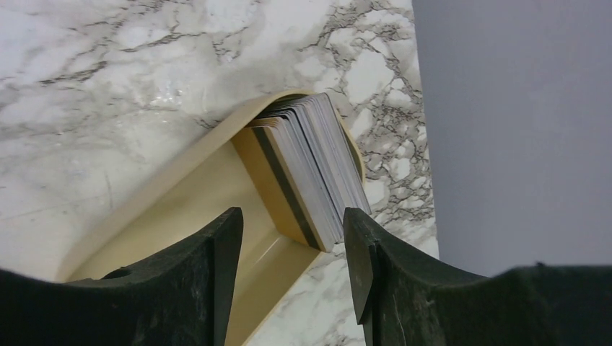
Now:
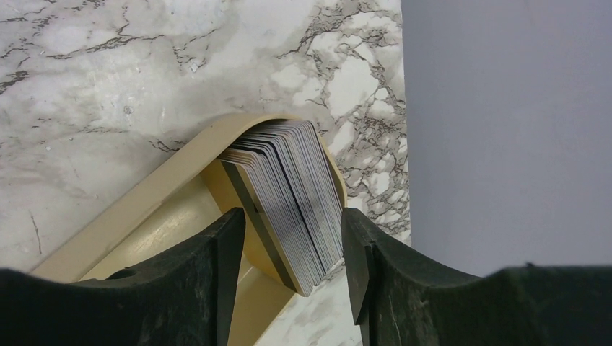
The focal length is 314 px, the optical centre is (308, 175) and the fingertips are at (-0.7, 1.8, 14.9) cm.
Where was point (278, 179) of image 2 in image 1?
[299, 140]
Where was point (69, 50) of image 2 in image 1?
[135, 45]
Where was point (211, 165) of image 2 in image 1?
[241, 132]
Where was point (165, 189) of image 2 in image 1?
[201, 157]
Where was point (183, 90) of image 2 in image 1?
[221, 77]
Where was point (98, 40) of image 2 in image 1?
[156, 37]
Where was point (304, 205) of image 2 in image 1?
[322, 164]
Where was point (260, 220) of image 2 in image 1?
[287, 183]
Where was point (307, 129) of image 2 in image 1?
[323, 99]
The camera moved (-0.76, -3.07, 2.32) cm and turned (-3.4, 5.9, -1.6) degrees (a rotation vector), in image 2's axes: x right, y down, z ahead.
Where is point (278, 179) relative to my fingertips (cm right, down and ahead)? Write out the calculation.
Match in image 1: (299, 140)
Lens distortion: small
With the camera's turn undone = (299, 140) rotated by (3.4, -5.9, 1.6) degrees = (267, 120)
Parallax in y = 120 − 179 = -59 px
Pixels from centre = 120 − 175 = -55 px
Depth = (focal length × move down − pixels from centre × move ahead) / parallax = (314 × (-3.07) − (-55) × 2.32) / (-59) = (-963.98 − (-127.6)) / (-59) = -836.38 / (-59) = 14.2 cm
Right of the camera = (x − centre x) × depth / focal length = (278 − 308) × 14.2 / 314 = -1.4 cm
Down from the camera = (y − centre y) × depth / focal length = (179 − 175) × 14.2 / 314 = 0.2 cm
From the fingertips = (right, down, depth) − fingertips = (-1.4, 0.2, 14.2) − (-0.7, 1.8, 14.9) = (-0.7, -1.6, -0.7) cm
Would closing now pinch that exact spot? maybe
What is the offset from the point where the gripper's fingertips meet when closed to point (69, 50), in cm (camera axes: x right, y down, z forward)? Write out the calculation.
Match in image 1: (135, 45)
Lens distortion: small
With the camera's turn undone = (135, 45) rotated by (3.4, -5.9, 1.6) degrees = (89, 7)
Parallax in y = 7 − 50 = -43 px
Pixels from centre = 7 − 175 = -168 px
Depth = (focal length × move down − pixels from centre × move ahead) / parallax = (314 × (-3.07) − (-168) × 2.32) / (-43) = (-963.98 − (-389.76)) / (-43) = -574.22 / (-43) = 13.4 cm
Right of the camera ≈ -10.4 cm
Down from the camera ≈ -5.4 cm
From the fingertips = (right, down, depth) − fingertips = (-10.4, -5.4, 13.4) − (-0.7, 1.8, 14.9) = (-9.7, -7.2, -1.5) cm
Would closing now pinch that exact spot? no
